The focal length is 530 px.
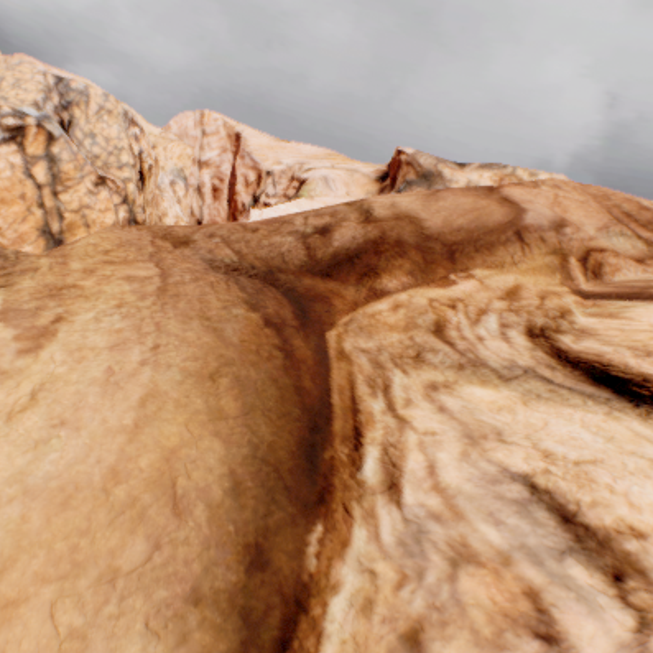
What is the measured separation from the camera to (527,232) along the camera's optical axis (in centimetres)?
649

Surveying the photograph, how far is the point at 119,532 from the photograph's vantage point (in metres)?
2.19

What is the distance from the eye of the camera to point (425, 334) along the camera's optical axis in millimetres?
4990

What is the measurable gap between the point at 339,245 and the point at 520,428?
2915mm

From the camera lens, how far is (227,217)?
151ft

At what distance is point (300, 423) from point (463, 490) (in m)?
0.99

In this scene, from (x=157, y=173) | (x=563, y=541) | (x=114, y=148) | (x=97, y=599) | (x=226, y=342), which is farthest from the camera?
(x=157, y=173)

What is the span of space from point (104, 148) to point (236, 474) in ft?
115

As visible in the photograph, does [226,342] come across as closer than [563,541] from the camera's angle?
No

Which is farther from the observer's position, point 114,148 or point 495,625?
point 114,148

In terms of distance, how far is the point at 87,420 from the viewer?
8.46ft

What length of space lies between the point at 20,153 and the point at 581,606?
32.1 metres

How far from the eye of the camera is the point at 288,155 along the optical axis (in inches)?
1848

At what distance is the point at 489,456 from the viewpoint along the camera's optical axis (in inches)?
135

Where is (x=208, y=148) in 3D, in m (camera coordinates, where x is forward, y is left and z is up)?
(49.33, 11.58, 17.14)

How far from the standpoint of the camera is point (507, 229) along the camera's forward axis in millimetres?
6400

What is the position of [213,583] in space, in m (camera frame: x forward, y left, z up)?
(2.18, 0.49, -1.08)

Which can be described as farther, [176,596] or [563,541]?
[563,541]

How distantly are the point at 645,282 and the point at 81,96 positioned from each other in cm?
3457

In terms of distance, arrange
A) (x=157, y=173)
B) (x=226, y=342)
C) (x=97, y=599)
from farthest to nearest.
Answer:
(x=157, y=173)
(x=226, y=342)
(x=97, y=599)

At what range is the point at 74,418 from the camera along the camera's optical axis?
2569 millimetres

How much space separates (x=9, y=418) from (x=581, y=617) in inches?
109

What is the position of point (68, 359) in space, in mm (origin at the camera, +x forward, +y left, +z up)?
(2893, 1506, -189)
